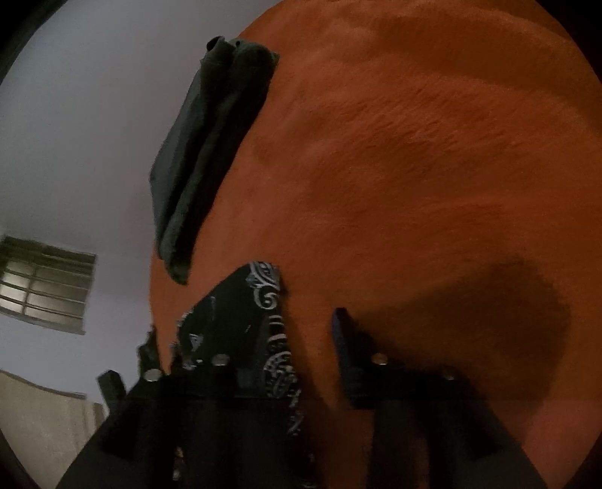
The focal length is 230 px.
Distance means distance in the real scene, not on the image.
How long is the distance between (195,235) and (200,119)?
0.548 feet

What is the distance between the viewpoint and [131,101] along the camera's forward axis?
0.61 meters

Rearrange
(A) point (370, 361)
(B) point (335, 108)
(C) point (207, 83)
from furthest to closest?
(C) point (207, 83)
(B) point (335, 108)
(A) point (370, 361)

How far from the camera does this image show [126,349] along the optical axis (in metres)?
0.85

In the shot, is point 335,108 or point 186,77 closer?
point 335,108

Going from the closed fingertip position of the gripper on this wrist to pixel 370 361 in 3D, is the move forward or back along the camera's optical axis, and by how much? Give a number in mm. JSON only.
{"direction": "back", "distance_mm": 45}

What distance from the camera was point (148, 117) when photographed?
70.2cm

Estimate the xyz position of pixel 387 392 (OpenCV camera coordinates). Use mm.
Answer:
(33, 51, 69)

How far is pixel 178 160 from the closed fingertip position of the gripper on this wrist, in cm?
27.2

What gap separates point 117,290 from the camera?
1.02 meters

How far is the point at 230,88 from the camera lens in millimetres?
220

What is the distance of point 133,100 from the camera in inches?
24.16

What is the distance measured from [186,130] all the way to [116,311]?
1204 mm

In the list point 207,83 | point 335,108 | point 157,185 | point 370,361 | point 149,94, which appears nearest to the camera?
point 370,361

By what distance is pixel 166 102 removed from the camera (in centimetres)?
69.3

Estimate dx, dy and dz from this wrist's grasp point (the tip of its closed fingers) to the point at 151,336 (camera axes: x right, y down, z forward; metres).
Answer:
(-0.591, 0.297, 0.612)

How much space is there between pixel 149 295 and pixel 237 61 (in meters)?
1.22

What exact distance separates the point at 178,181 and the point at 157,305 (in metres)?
0.57

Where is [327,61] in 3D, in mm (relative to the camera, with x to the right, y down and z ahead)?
(21, -139, 124)

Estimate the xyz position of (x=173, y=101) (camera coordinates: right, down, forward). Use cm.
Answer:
(-52.2, -63.1, 70.4)

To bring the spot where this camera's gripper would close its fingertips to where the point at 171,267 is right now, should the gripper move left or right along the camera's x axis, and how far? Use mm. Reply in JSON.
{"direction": "left", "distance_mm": 210}

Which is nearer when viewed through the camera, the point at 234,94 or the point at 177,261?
the point at 234,94

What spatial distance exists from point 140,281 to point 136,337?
367 mm

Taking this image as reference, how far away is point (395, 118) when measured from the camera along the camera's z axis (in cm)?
8.5

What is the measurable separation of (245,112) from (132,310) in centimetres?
125.6

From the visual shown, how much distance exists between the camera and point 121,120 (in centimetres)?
64.6

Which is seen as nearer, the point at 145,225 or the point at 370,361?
the point at 370,361
